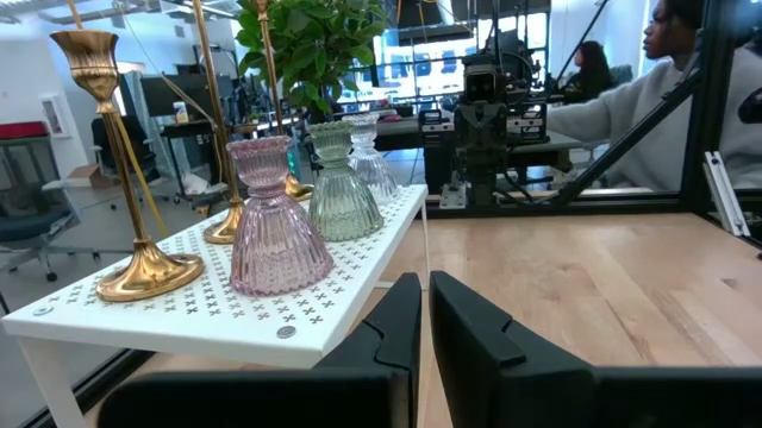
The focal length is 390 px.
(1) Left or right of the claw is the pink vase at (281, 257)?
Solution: left
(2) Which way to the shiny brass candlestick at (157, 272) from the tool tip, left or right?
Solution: left
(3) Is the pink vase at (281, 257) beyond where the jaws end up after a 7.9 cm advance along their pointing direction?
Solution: Yes
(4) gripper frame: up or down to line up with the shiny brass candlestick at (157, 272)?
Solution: down
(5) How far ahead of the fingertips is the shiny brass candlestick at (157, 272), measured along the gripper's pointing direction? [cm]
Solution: 12.9
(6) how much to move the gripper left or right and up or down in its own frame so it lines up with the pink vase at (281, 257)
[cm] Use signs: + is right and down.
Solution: [-7.3, 4.7]
